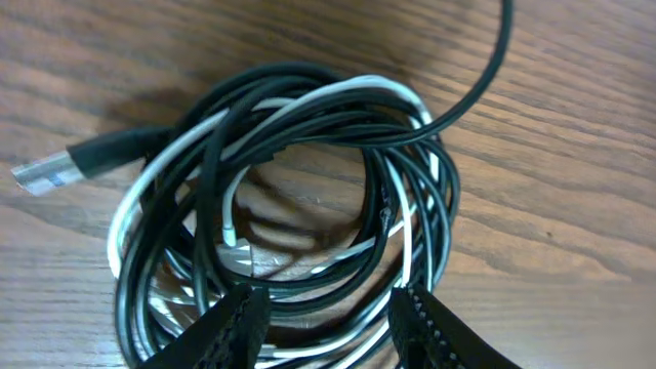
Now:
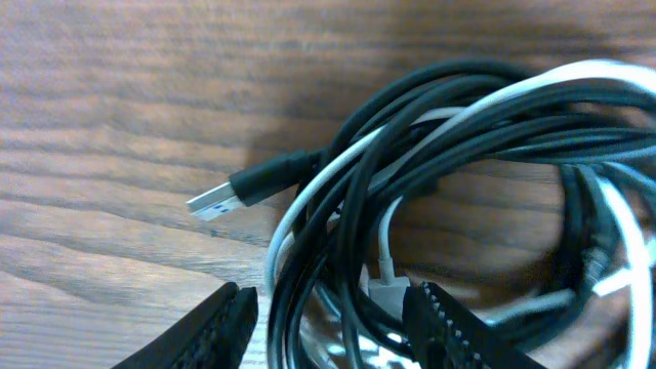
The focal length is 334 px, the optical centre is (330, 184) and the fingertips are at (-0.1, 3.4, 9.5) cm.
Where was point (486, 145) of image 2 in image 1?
[308, 129]
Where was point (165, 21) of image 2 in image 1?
out of view
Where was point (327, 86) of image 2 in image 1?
[181, 40]
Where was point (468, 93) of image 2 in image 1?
[297, 87]
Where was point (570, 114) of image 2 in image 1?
[364, 110]
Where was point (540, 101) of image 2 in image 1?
[343, 100]
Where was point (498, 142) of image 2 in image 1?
[317, 128]
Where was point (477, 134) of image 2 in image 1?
[302, 121]
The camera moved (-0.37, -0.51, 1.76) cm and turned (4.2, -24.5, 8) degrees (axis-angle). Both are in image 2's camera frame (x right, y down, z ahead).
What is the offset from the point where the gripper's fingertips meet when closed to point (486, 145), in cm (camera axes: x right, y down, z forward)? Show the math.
Match in image 1: (308, 129)
Lens distortion: small
With the camera's turn undone = (308, 129) rotated by (-4.2, 24.5, -8) degrees = (449, 145)
Shift in x = 449 - 486 = -37 px
Pixels from centre = 449 - 330 = 119 px
Depth = (focal length * move right - pixels from centre * move ahead) / shift = (334 * (-0.37) - 119 * 1.76) / (-37) = (-123.58 - 209.44) / (-37) = -333.02 / (-37) = 9.0 cm
Right of the camera = (x - centre x) * depth / focal length = (486 - 330) * 9.0 / 334 = 4.2 cm
Down from the camera = (y - centre y) * depth / focal length = (145 - 184) * 9.0 / 334 = -1.1 cm
Offset = (right, down, depth) - fingertips = (4.2, -1.1, 9.0) - (-0.1, 3.4, 9.5) = (4.3, -4.5, -0.5) cm
If I closed now, would that point be between the fingertips? no
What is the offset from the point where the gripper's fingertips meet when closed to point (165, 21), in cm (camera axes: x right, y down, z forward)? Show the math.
Match in image 1: out of view, so can't triangulate
Depth by eye ~ 12.0 cm
Right of the camera ~ -6.0 cm
Down from the camera ~ -6.0 cm
Offset = (right, down, depth) - fingertips = (-6.0, -6.0, 12.0) - (-0.1, 3.4, 9.5) = (-5.9, -9.4, 2.5) cm
If I closed now, would that point be between the fingertips? no
